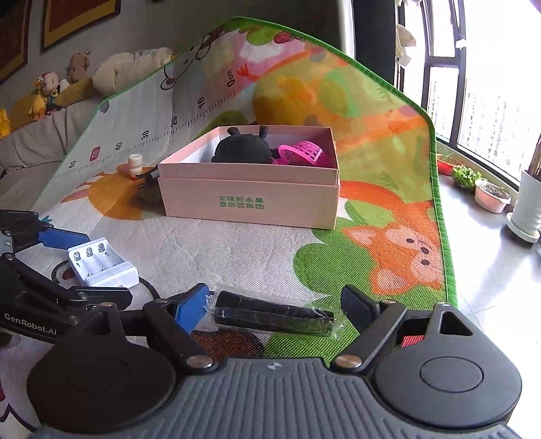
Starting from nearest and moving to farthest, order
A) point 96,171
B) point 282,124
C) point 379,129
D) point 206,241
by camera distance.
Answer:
point 206,241, point 379,129, point 282,124, point 96,171

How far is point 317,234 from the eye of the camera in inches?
10.22

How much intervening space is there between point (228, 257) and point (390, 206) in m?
0.221

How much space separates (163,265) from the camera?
22.2 cm

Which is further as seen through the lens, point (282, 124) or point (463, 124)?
point (463, 124)

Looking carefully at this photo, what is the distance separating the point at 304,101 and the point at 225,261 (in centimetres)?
35.8

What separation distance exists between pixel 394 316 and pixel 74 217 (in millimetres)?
397

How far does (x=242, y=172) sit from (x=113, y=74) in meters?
1.102

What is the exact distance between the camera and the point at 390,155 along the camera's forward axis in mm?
389

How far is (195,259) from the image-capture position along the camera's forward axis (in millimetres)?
229

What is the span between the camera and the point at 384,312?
8.4 centimetres

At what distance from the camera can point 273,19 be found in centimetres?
95.0

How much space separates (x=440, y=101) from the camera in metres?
2.278

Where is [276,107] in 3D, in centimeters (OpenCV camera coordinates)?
(0.6, -23.5, 45.7)

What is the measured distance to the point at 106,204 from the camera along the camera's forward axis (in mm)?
324

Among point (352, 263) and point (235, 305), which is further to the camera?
point (352, 263)

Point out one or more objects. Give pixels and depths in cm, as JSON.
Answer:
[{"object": "black plush toy", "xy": [243, 148], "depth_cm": 32.3}, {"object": "pink box", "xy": [250, 199], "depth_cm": 25.8}, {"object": "colourful play mat", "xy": [389, 141], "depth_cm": 39.7}, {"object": "pink basket", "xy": [302, 153], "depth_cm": 28.9}]

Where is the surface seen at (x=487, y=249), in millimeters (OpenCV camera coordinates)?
(1242, 130, 1074)
